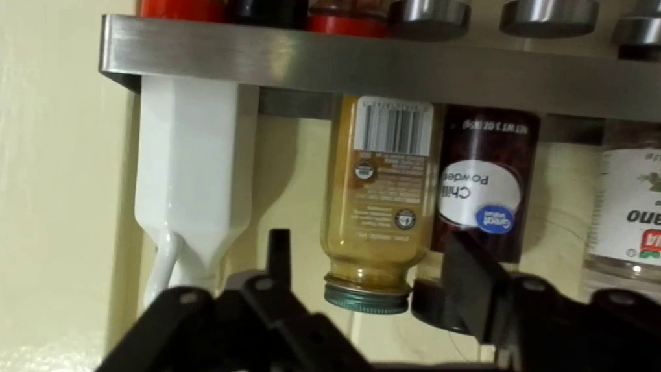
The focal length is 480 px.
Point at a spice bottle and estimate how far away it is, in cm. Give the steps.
Position in the image: (381, 184)
Endpoints: (367, 312), (390, 99)
Size in pixels = √((390 - 367)² + (312 - 99)²) = 214 px
Real size ≈ 9.8 cm
Depth = focal length · real size / size in pixels = 480 · 9.8 / 214 = 22.0 cm
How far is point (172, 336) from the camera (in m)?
0.101
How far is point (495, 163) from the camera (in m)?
0.215
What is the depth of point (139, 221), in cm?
24.7
